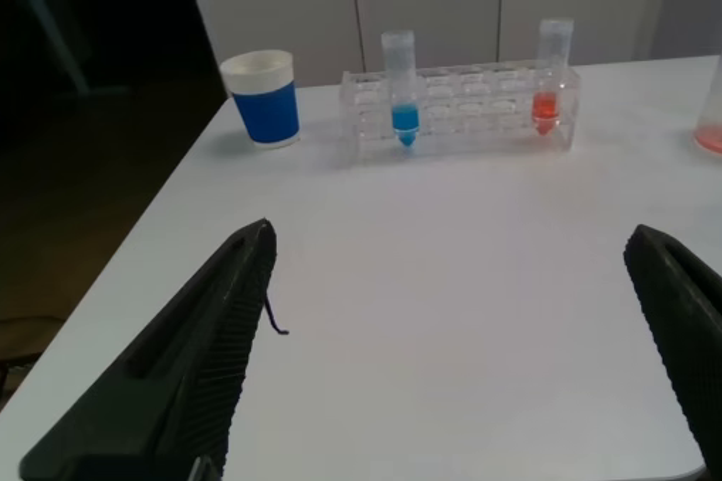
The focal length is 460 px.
* **the blue-banded paper cup at column 256, row 71 len (meters):** 0.107
* **width of the blue-banded paper cup at column 256, row 71 (meters):** 0.062
* **distance camera to the blue-banded paper cup at column 256, row 71 (meters):** 0.515
